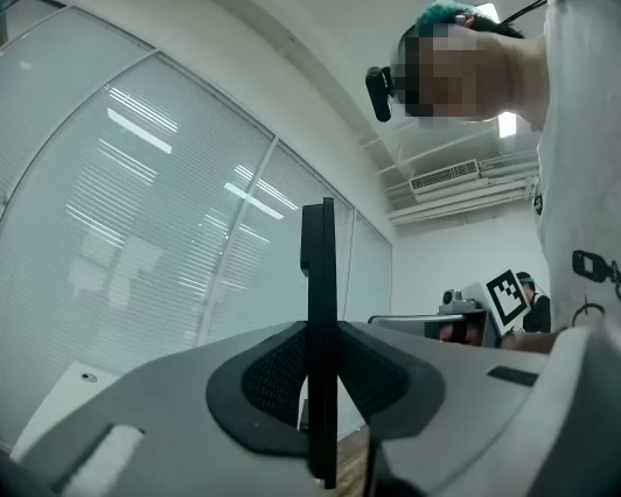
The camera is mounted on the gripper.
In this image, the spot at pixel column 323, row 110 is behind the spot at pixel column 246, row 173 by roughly 68.8 cm.
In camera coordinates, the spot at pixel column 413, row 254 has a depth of 240.5 cm.
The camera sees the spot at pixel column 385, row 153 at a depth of 223.4 cm.
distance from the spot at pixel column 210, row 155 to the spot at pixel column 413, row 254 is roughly 270.0 cm
